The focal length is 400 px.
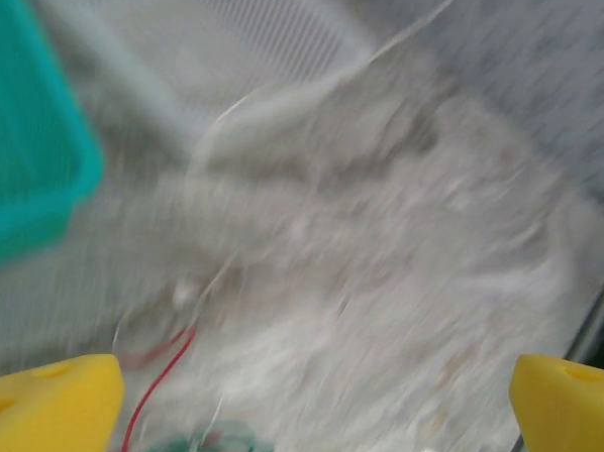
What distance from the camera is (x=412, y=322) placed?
394 millimetres

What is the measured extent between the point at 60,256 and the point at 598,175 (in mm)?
766

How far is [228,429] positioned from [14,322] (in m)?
0.18

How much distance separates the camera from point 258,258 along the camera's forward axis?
0.38 meters

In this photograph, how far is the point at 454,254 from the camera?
458 millimetres

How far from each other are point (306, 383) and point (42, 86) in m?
0.31

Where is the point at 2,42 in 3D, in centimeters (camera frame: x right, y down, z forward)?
(-27.3, -16.7, 36.5)

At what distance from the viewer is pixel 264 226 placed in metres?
0.40

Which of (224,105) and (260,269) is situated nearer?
(260,269)

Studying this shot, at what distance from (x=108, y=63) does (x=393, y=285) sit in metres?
0.40

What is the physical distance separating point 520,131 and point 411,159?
0.31m

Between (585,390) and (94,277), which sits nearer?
(585,390)

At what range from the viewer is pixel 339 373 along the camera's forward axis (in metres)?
0.34

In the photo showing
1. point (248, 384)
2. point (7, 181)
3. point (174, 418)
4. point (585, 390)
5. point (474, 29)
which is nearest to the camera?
point (585, 390)

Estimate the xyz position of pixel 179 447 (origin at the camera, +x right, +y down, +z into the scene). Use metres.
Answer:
(-0.088, 0.159, 0.283)

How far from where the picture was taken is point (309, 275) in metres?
0.39

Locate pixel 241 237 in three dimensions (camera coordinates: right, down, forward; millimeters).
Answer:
(-59, 11, 390)

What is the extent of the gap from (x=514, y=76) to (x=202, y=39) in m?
0.52

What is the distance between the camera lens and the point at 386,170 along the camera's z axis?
502 millimetres

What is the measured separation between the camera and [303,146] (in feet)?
1.58

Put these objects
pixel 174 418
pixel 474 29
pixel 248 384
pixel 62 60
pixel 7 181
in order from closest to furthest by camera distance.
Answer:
1. pixel 174 418
2. pixel 248 384
3. pixel 7 181
4. pixel 62 60
5. pixel 474 29

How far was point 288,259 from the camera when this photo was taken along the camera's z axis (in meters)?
0.39

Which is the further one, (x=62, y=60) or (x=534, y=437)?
(x=62, y=60)
